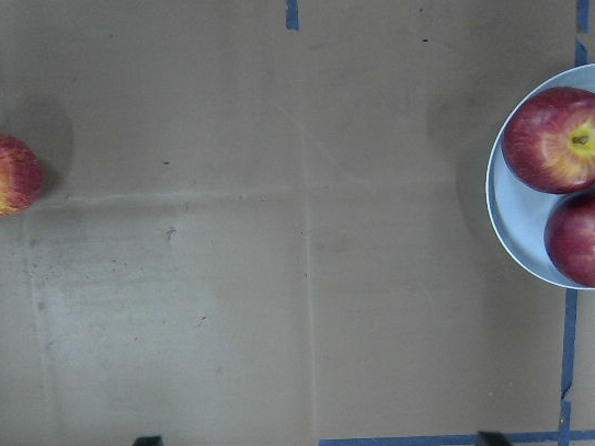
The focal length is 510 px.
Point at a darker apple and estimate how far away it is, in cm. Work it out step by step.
Location: (562, 137)
Endpoints: (548, 192), (574, 87)
Apparent size = sqrt((574 - 548)^2 + (192 - 87)^2) = 108 px
Real size: about 7.5 cm
Distance from the camera = focal length * real size / apparent size = 510 * 7.5 / 108 = 35.4 cm
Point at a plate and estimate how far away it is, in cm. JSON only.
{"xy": [518, 208], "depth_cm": 42.5}
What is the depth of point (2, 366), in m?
0.474
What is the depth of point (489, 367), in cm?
46.4
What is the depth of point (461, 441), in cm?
47.7
